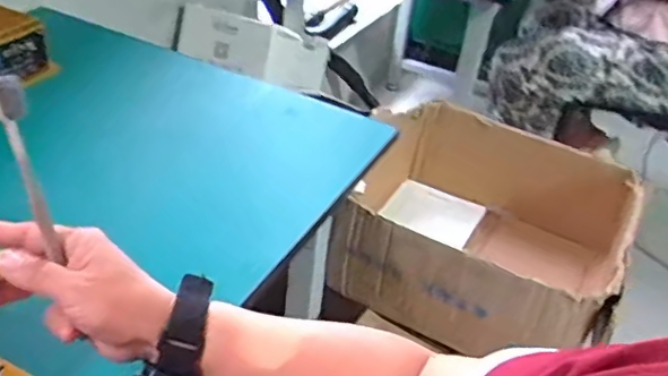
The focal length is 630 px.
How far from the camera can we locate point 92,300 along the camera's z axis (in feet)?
1.234

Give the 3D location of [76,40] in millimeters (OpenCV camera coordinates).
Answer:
(-359, -205, 881)

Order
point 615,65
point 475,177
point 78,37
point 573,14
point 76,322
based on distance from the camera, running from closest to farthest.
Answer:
1. point 76,322
2. point 78,37
3. point 475,177
4. point 615,65
5. point 573,14

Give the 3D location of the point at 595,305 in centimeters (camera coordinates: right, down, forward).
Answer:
(28.3, 12.7, 68.4)

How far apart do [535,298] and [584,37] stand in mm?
1006

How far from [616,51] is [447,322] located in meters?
0.968

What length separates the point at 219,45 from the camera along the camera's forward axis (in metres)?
1.226

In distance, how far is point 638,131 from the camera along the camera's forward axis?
210.2 cm

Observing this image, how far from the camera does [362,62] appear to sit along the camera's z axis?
2.029m

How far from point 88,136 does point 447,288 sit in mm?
572

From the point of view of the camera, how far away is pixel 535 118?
169.1cm

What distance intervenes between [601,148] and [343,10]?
0.961 m

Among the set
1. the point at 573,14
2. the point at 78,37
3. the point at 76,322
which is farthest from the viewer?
the point at 573,14

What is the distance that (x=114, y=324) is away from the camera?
380 mm

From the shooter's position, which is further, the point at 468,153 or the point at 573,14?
the point at 573,14

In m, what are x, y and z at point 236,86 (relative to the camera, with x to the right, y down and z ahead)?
(-0.133, -0.139, 0.869)

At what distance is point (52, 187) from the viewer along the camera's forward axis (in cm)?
95.7

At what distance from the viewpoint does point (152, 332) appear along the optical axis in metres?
0.393

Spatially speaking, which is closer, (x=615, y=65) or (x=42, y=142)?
(x=42, y=142)

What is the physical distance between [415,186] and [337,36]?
1243mm

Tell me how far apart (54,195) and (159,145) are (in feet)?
0.593

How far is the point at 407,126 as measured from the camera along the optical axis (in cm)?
95.0

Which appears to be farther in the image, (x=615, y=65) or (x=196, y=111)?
(x=615, y=65)
